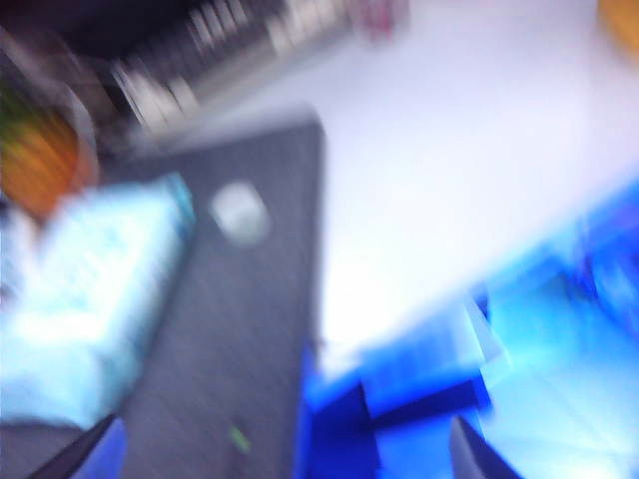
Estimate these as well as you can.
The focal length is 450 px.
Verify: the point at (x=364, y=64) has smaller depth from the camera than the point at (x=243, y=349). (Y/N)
N.
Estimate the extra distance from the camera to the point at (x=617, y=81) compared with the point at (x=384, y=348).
0.064 m.
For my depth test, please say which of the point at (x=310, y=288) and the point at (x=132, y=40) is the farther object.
The point at (x=132, y=40).
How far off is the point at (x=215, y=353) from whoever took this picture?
0.335 m.
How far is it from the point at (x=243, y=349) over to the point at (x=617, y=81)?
0.386 m.
